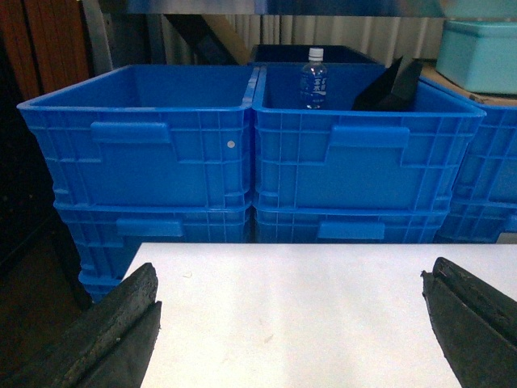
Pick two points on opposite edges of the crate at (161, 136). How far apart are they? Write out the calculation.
Physical span ≈ 29.6 cm
Opposite edges: (35, 135), (248, 137)
Span in the image = √((248 - 35)² + (137 - 135)²) = 213 px
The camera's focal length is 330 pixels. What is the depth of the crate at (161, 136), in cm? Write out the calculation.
Depth = focal length × physical span / span in the image = 330 × 29.6 / 213 = 45.9 cm
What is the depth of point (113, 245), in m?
0.54
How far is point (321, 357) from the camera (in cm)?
34.6
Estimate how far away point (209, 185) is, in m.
0.48
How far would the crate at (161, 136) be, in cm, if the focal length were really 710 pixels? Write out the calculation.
Depth = focal length × physical span / span in the image = 710 × 29.6 / 213 = 98.7 cm
